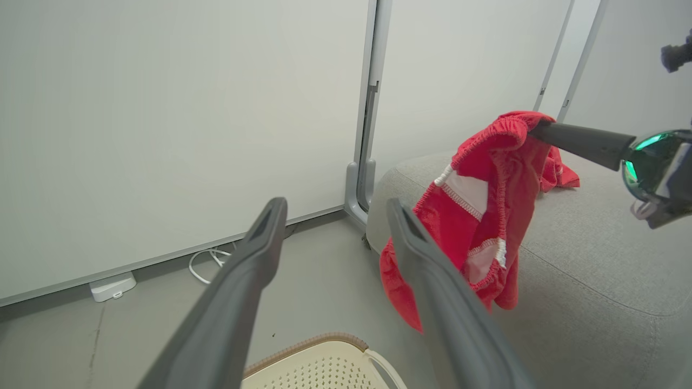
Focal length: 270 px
[request] Which is nearer to the camera, would you say: the point at (485, 214) or the point at (337, 154)?
[reply] point at (485, 214)
[request] The point at (313, 58) — depth? (in millimetres) Roughly is fine.
[reply] 673
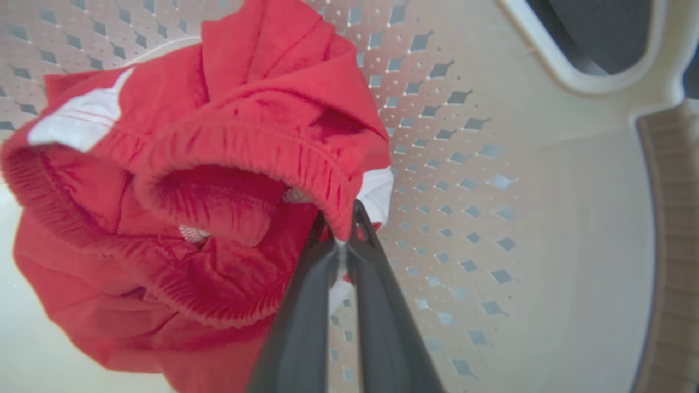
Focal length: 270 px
[request] Which is nearer to the camera, would you say: the point at (640, 19) or the point at (63, 352)?
[reply] point at (63, 352)
[request] The point at (621, 54) — depth? (in millimetres) Roughly is fine.
[reply] 199
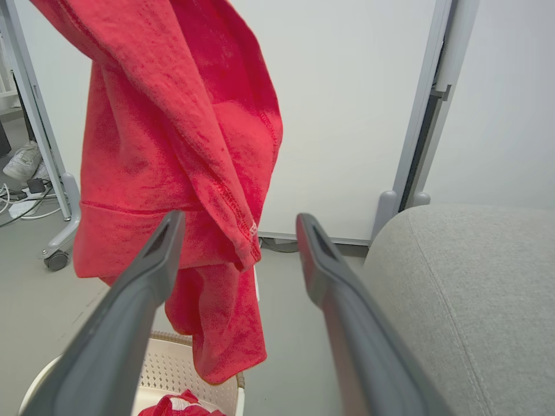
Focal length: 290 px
[request] Which is nearer to the camera, would you say: the point at (235, 231) or the point at (326, 195)?
[reply] point at (235, 231)
[request] The point at (471, 341) — depth? (in millimetres) Roughly is fine.
[reply] 275
